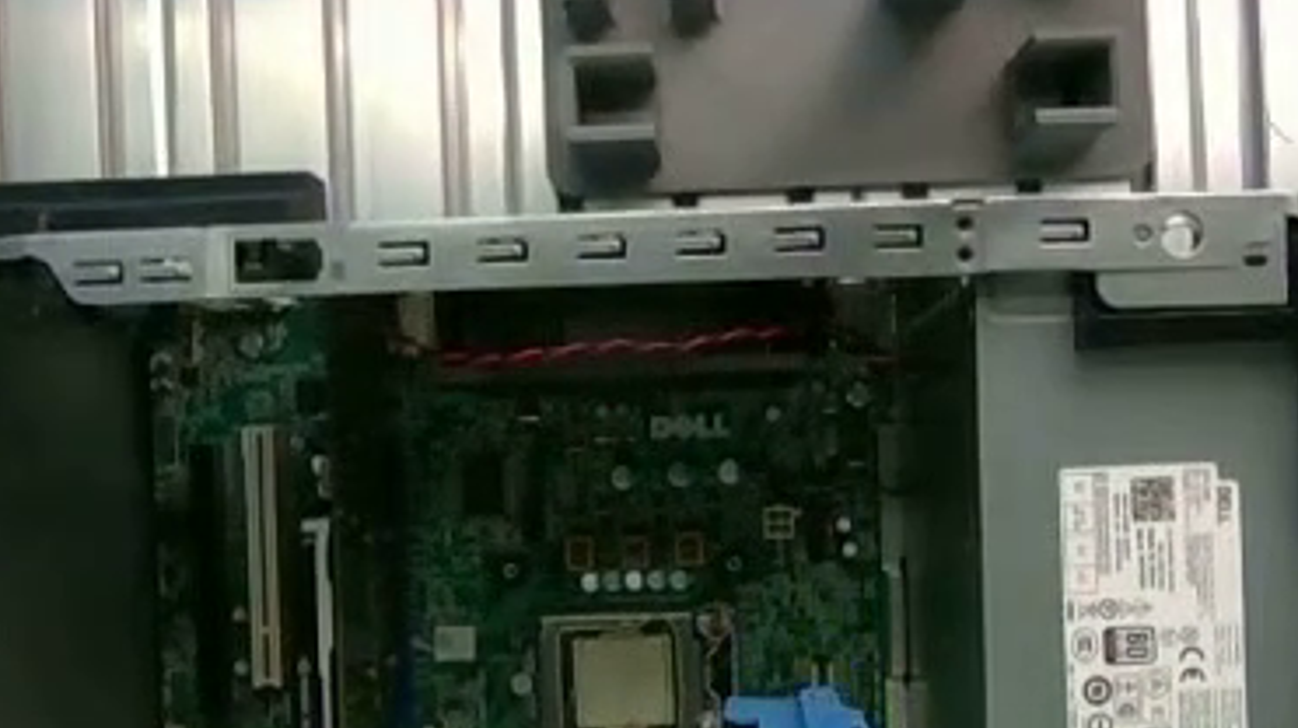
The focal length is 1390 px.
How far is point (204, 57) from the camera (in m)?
0.476
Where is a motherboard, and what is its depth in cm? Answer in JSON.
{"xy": [470, 582], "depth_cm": 46.3}
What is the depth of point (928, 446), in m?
0.417
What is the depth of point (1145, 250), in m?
0.311
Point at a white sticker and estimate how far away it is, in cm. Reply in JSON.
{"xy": [1152, 530], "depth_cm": 32.4}
